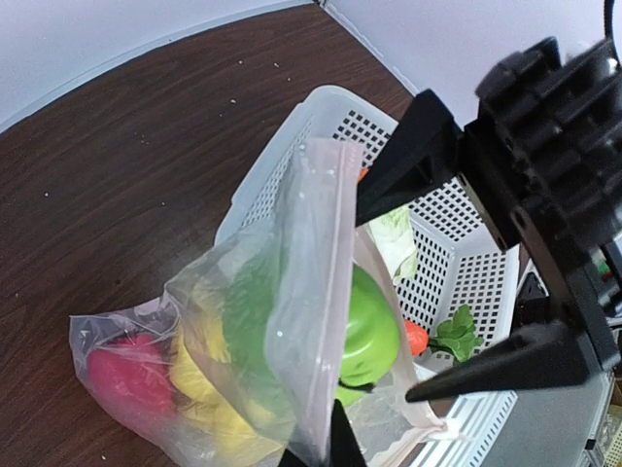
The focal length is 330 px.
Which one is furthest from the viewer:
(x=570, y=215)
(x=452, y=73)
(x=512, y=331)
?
(x=452, y=73)

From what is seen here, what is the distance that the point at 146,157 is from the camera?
35.6 centimetres

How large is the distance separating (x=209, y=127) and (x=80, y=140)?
17.6 centimetres

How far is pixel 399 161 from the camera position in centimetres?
13.1

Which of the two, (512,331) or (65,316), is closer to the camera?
(65,316)

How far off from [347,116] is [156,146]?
0.792 ft

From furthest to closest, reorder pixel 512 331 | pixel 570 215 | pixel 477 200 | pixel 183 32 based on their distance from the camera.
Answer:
pixel 512 331 > pixel 183 32 > pixel 477 200 > pixel 570 215

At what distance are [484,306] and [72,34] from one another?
664 millimetres

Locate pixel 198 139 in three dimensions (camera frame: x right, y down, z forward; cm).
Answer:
(-15.5, -13.4, 38.9)

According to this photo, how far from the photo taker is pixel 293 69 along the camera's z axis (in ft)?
1.587

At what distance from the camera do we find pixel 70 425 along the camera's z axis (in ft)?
0.785

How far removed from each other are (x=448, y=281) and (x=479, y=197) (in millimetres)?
342

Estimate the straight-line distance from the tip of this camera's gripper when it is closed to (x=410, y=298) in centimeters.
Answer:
36.0

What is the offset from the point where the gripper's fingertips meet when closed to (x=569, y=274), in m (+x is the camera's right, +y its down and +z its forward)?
(0.088, -0.042, 0.000)

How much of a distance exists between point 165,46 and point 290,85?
0.697 feet

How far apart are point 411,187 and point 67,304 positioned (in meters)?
0.351

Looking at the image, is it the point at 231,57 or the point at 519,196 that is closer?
the point at 519,196

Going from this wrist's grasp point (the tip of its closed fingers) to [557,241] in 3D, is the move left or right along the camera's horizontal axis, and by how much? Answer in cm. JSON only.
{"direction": "right", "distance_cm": 8.4}

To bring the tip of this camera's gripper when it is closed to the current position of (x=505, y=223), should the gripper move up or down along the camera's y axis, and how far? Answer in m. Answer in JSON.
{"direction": "up", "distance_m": 0.063}

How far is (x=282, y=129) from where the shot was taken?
312 mm

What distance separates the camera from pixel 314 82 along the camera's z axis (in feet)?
1.610

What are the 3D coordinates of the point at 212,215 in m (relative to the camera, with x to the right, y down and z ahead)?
(-0.125, -0.033, 0.369)

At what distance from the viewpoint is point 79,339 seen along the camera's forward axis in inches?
10.36

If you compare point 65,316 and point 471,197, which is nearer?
point 471,197

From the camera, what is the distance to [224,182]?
1.265ft

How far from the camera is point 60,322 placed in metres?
0.268

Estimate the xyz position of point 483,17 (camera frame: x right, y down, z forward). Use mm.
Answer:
(286, -393, 428)
